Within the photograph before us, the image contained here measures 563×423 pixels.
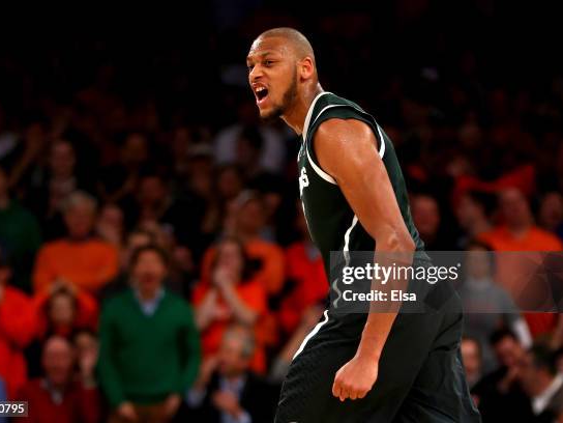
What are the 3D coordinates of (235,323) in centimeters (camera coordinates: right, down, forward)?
(-30, 73, 1541)

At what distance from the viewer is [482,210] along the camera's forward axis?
1721 cm

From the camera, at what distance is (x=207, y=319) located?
15.7m

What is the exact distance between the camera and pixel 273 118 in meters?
7.94

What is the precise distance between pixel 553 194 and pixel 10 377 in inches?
187

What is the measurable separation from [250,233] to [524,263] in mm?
6927

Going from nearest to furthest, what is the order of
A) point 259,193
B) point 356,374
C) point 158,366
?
1. point 356,374
2. point 158,366
3. point 259,193

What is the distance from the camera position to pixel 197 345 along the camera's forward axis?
1502 centimetres

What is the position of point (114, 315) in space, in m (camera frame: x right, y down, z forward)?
(-1.05, 0.66, 14.97)

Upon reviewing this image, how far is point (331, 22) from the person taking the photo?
2294cm

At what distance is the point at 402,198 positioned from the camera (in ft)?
24.8

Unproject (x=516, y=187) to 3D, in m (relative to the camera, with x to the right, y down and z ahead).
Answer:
(1.84, -0.19, 18.63)

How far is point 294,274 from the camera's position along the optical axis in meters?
16.5

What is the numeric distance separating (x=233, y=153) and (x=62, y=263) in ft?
11.4

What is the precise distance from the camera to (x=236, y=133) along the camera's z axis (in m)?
19.7

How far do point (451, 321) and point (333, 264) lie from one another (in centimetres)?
42

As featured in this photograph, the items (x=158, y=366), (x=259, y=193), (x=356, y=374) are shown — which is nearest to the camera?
(x=356, y=374)

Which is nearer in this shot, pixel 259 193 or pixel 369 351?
pixel 369 351

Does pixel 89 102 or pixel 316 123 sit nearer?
pixel 316 123

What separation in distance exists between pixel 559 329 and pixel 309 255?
1970 mm

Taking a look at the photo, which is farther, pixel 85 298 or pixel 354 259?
pixel 85 298

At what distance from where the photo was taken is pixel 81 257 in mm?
16339

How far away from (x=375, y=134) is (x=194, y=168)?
36.7 feet
